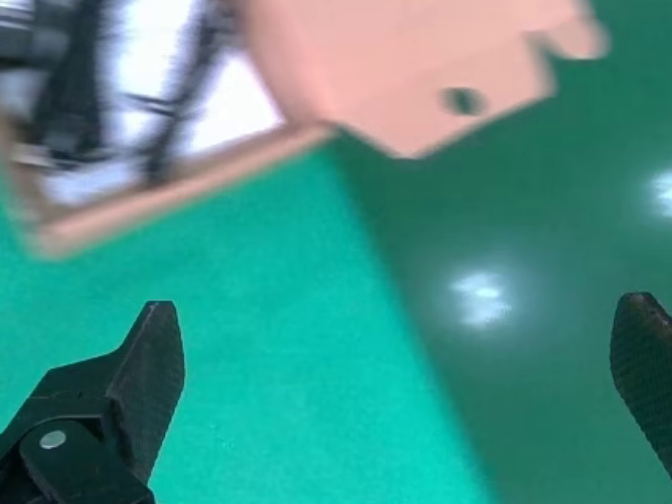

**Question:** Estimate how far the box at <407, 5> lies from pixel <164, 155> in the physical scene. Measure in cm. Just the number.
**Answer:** 18.8

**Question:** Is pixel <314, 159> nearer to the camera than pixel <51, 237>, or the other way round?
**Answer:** pixel <51, 237>

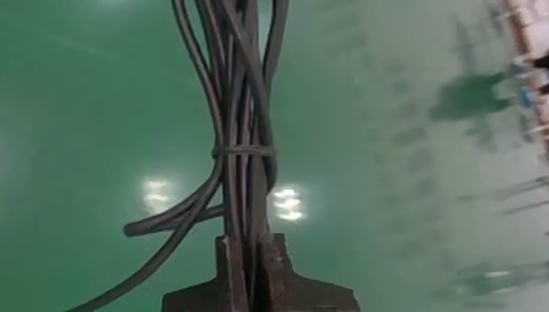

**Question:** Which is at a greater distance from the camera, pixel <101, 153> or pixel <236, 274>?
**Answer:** pixel <101, 153>

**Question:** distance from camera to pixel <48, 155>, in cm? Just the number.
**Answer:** 74.6

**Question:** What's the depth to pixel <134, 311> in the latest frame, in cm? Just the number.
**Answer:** 75.1

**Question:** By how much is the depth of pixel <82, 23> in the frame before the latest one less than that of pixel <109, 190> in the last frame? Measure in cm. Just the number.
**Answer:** 39.2

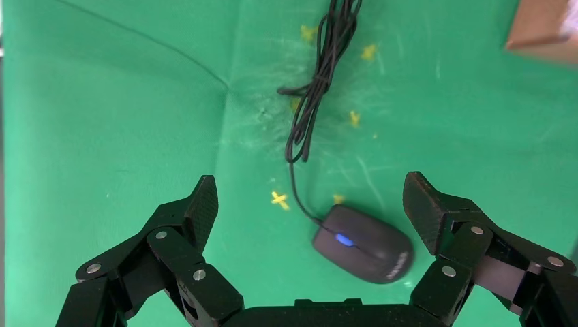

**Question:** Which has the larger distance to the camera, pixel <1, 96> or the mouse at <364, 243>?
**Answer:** mouse at <364, 243>

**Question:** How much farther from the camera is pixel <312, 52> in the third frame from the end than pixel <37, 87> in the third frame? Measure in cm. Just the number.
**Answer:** 21.4

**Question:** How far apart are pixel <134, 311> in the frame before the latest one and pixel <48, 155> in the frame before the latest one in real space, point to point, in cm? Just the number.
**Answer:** 19.4

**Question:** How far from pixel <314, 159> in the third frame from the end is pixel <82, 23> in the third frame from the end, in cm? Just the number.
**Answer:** 16.4

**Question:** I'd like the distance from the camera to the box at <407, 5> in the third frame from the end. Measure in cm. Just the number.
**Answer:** 46.2

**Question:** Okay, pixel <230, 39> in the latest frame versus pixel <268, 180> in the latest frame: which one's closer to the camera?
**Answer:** pixel <230, 39> in the latest frame

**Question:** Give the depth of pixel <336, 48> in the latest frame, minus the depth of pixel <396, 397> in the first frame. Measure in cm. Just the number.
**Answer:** -21.6

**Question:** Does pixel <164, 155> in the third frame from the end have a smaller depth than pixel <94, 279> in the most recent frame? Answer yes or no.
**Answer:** no

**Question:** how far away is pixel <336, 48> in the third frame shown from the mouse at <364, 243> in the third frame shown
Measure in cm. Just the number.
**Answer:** 18.2

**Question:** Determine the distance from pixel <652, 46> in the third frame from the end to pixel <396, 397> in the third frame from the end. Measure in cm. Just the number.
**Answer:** 35.1

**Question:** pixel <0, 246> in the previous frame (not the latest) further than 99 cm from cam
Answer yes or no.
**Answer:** no

